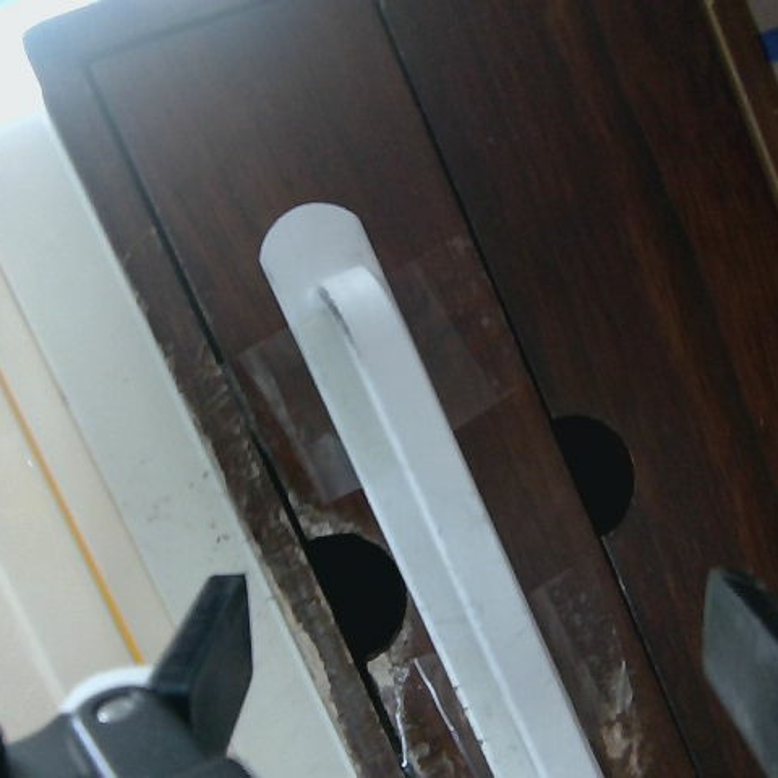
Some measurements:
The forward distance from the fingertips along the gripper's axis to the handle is 0.058 meters.
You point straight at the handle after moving 0.040 meters left and 0.061 meters up.
